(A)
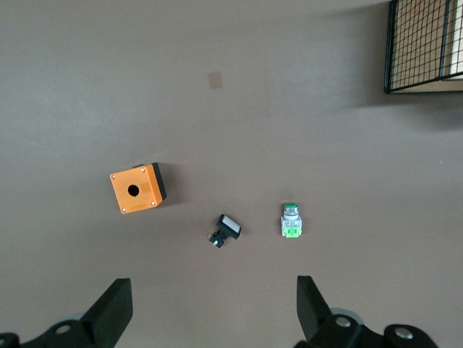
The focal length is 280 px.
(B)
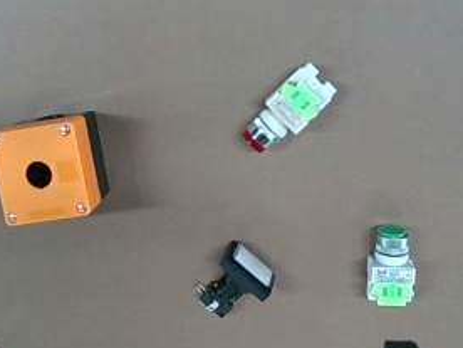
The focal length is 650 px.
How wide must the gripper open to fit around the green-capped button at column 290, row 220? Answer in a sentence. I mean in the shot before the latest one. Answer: The width across the green-capped button at column 290, row 220 works out to 4.0 centimeters.
